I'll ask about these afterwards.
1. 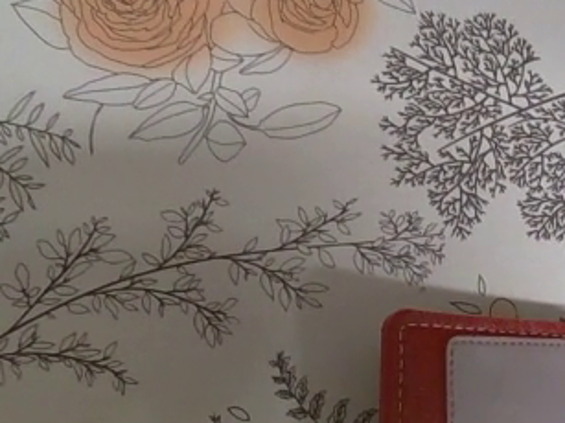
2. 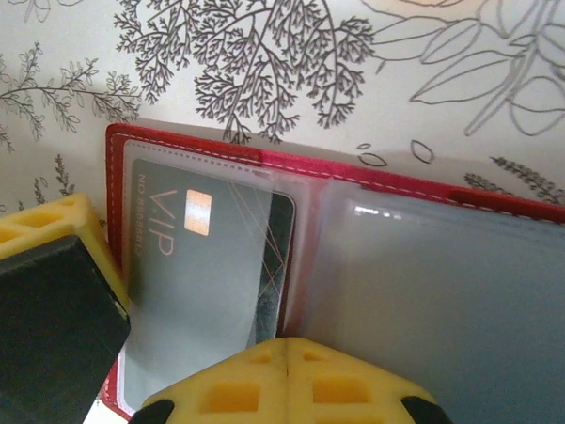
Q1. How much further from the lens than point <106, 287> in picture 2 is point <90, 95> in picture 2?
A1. around 2cm

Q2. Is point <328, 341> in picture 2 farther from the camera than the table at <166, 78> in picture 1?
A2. no

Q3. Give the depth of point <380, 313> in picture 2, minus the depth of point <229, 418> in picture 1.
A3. -7cm

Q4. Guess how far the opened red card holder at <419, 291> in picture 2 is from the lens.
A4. around 8cm

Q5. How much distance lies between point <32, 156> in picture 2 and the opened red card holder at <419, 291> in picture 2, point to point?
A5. around 15cm

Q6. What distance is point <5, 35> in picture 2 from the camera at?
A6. around 14cm

